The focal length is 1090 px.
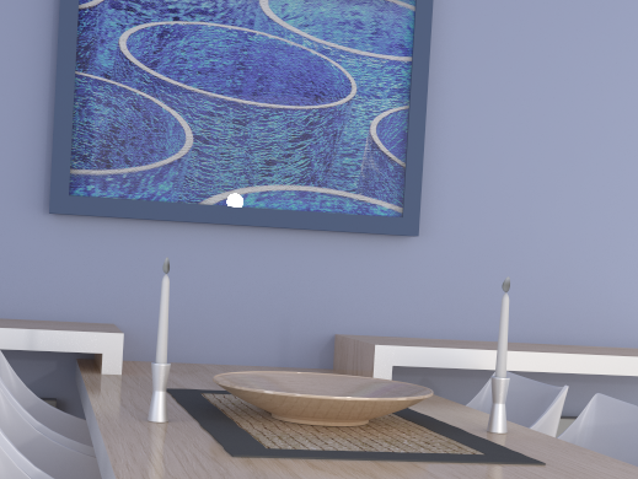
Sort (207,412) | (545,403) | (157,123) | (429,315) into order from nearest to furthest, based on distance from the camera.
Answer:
(207,412) < (545,403) < (157,123) < (429,315)

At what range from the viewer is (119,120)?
11.6ft

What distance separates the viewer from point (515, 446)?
7.41ft

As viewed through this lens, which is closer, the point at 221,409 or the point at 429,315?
the point at 221,409

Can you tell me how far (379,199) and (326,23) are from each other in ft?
2.02

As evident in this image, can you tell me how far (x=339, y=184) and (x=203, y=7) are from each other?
74 centimetres

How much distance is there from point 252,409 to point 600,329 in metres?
1.89

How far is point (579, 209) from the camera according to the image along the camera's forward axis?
4.01 metres

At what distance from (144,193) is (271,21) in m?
0.71

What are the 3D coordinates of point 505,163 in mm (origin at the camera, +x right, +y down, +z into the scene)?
(654, -264, 3941)

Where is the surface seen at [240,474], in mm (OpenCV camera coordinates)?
(-127, 380, 1739)

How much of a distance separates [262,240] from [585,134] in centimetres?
124

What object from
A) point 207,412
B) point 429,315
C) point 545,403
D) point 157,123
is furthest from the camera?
point 429,315

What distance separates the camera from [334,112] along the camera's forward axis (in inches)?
146

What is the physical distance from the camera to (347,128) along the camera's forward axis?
373cm

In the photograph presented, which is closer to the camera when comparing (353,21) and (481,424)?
(481,424)

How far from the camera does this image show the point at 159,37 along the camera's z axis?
3.57 m

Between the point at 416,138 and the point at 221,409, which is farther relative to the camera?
the point at 416,138

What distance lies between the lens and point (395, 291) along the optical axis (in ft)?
12.6

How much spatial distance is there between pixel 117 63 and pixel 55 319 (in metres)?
0.87

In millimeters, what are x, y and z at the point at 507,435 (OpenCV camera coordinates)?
(410, 430, 2414)

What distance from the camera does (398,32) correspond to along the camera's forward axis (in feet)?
12.4

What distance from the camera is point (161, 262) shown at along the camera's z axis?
3633mm
